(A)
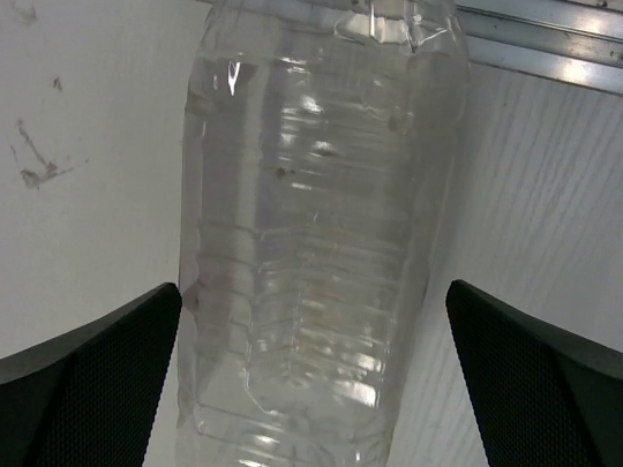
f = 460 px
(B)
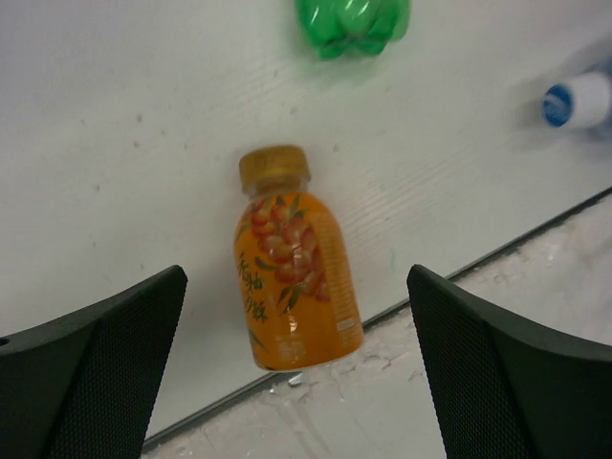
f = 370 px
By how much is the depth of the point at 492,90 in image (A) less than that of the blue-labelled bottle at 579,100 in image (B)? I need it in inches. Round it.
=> 2 in
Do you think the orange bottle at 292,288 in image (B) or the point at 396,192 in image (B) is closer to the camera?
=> the orange bottle at 292,288 in image (B)
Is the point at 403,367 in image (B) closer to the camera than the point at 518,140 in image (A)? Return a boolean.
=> false
